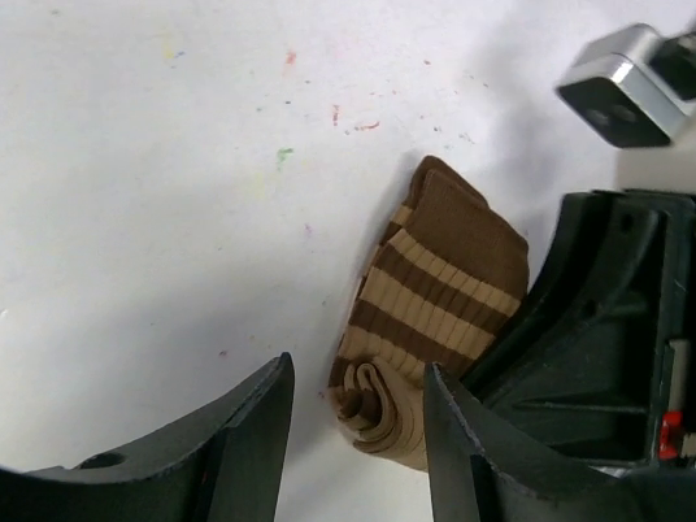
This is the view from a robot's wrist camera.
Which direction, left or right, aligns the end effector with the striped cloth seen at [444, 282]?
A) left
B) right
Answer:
B
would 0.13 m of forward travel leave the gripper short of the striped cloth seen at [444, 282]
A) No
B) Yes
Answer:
A
